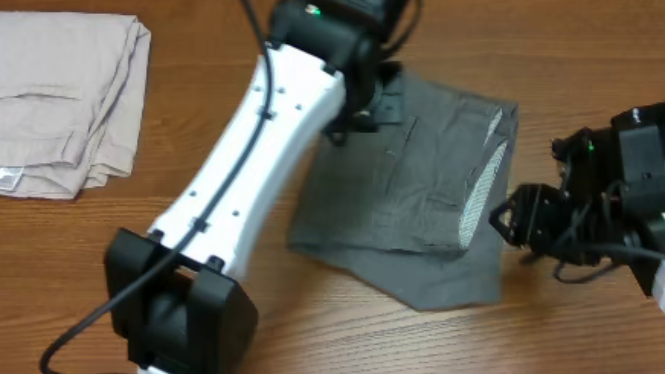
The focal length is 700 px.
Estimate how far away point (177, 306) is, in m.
0.512
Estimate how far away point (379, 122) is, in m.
0.707
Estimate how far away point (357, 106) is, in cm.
66.2
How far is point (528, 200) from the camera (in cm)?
71.3
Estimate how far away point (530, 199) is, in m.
0.711
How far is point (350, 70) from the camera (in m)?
0.551
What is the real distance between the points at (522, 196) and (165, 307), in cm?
38.4
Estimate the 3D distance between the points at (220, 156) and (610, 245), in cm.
33.2
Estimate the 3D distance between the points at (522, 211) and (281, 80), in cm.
32.0
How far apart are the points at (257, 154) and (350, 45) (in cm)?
11.1
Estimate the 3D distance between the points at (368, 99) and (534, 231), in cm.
21.3
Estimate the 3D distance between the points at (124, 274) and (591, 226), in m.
0.422
